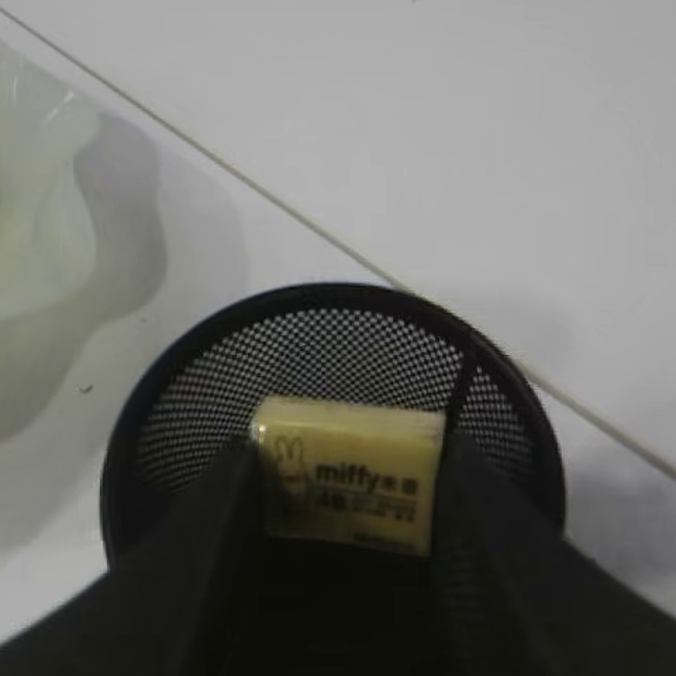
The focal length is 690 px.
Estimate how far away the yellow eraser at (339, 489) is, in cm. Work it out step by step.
Real size ≈ 2.3 cm
Endpoints: (333, 541), (350, 405)
Size in pixels = √((350 - 333)² + (541 - 405)²) = 137 px
Distance = focal length × real size / size in pixels = 690 × 2.3 / 137 = 11.6 cm
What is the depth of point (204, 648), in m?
0.071
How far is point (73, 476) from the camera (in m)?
0.230
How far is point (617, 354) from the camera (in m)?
0.260
